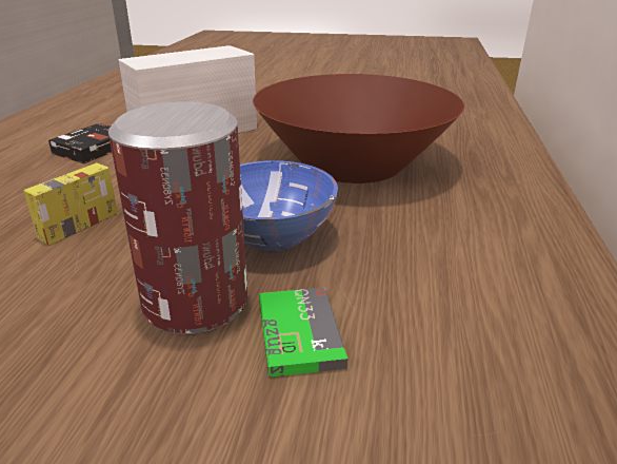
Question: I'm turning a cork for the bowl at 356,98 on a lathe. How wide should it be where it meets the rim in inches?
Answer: 7.8

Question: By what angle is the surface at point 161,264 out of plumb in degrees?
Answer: 0

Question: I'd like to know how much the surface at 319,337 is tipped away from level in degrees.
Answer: 0

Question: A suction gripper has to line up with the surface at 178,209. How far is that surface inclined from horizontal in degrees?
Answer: 90

